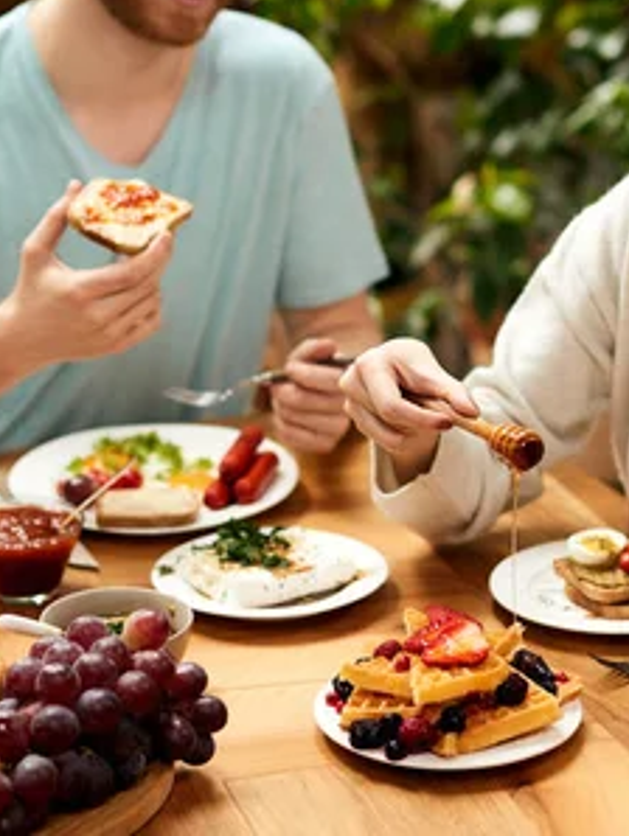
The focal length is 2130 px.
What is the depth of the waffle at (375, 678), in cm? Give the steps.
Edge pixels: (338, 673), (412, 687)
Physical span: about 6.5 cm
Span in pixels = sqrt((412 - 338)^2 + (687 - 673)^2) = 75 px
Depth = focal length * physical span / span in pixels = 2130 * 6.5 / 75 = 184.6 cm
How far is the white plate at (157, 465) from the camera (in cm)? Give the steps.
Edge pixels: (5, 478), (299, 478)
Physical span: about 33.3 cm
Span in pixels = 299 - 5 = 294 px
Depth = focal length * physical span / span in pixels = 2130 * 33.3 / 294 = 241.3 cm
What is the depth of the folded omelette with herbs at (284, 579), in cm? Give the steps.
Edge pixels: (177, 563), (358, 572)
Physical span: about 17.8 cm
Span in pixels = sqrt((358 - 177)^2 + (572 - 563)^2) = 181 px
Depth = focal length * physical span / span in pixels = 2130 * 17.8 / 181 = 209.5 cm
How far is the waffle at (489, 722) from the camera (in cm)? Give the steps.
Edge pixels: (438, 755), (559, 698)
Physical span: about 11.5 cm
Span in pixels = sqrt((559 - 438)^2 + (755 - 698)^2) = 134 px
Depth = focal length * physical span / span in pixels = 2130 * 11.5 / 134 = 182.8 cm
